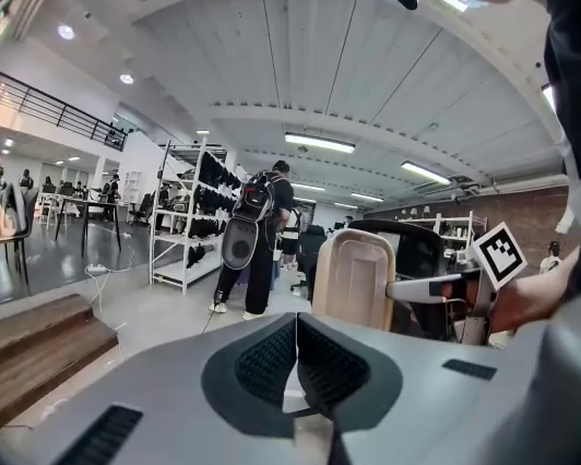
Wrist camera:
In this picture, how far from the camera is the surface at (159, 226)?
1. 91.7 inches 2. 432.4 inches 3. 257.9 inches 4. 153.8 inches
4
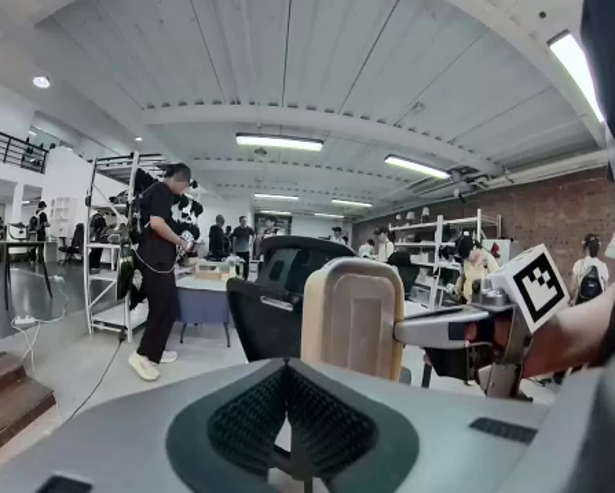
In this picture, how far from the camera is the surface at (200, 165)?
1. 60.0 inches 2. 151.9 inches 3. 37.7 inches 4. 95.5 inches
2
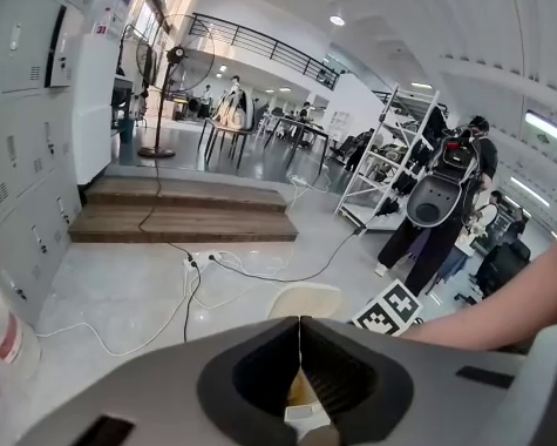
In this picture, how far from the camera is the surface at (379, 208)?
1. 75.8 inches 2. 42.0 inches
1
